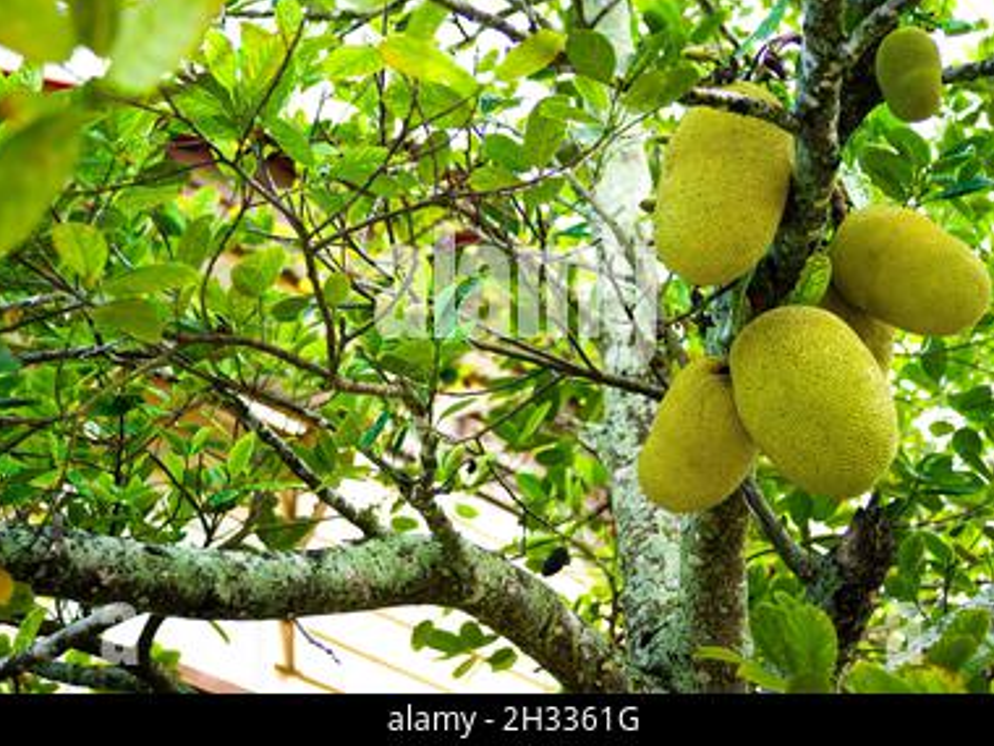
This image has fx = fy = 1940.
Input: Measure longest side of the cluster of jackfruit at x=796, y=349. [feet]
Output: My estimate is 2.3 feet.
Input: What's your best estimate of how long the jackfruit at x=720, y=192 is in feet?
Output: Probably 1.0 feet.
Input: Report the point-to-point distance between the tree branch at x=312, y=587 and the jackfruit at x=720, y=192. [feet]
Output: My estimate is 3.0 feet.
